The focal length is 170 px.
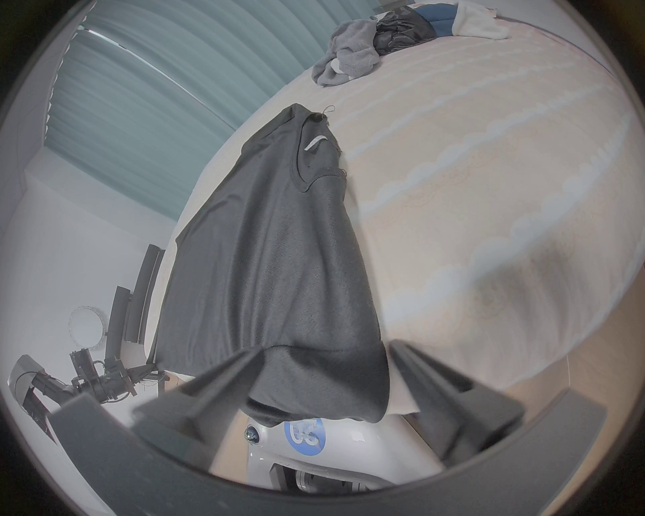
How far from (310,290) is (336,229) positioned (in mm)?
48

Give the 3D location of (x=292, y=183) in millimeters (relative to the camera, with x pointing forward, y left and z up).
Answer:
(192, 34, 86)

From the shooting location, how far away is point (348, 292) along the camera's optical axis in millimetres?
105

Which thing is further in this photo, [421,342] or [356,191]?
[356,191]

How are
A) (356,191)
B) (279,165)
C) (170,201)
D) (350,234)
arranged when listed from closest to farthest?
(350,234), (356,191), (279,165), (170,201)

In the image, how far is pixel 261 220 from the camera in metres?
0.203

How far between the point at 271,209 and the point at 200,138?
185.9cm

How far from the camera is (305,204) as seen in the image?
16.1 cm

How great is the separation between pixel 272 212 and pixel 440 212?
0.168 m

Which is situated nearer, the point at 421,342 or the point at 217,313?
the point at 421,342

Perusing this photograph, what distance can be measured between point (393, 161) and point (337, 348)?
14.8 cm

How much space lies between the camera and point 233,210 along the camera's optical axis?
274 millimetres

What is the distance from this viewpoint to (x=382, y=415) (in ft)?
0.243

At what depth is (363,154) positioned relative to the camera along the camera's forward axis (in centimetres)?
15.3

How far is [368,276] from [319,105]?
13.61 inches

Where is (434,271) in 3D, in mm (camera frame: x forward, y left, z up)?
(87, -63, -7)

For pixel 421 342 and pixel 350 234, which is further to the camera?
pixel 350 234

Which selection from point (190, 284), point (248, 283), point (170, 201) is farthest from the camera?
point (170, 201)

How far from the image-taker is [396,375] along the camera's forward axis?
3.24 inches

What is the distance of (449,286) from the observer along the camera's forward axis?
0.261ft

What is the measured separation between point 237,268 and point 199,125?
6.073ft

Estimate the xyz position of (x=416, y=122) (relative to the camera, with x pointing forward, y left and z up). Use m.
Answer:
(0.129, -0.091, 0.130)

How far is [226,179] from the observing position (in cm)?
39.0
